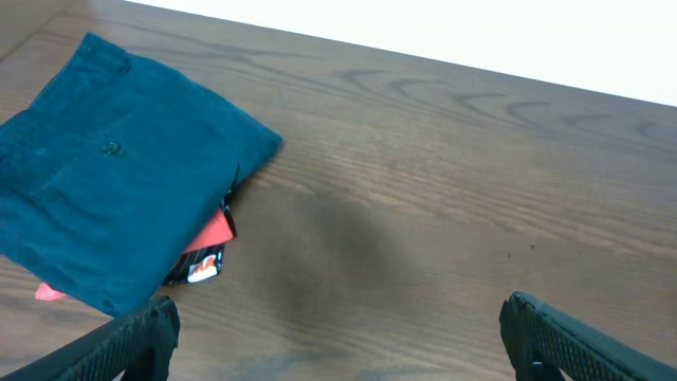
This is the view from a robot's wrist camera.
Q1. distance the spot at (310, 50) and the spot at (165, 241)
Report lengths in cm.
A1. 44.5 cm

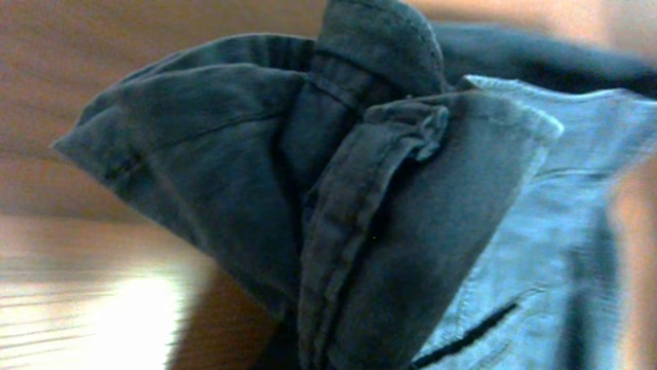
Q2. distance the spot at (180, 324) and the spot at (43, 177)
Report lengths in cm.
A2. 6.5 cm

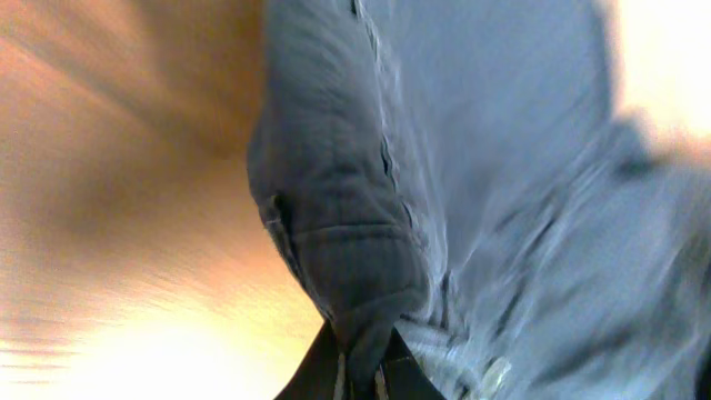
Q3. distance the spot at (216, 232) and the spot at (233, 95)
Report lengths in cm.
A3. 6.0 cm

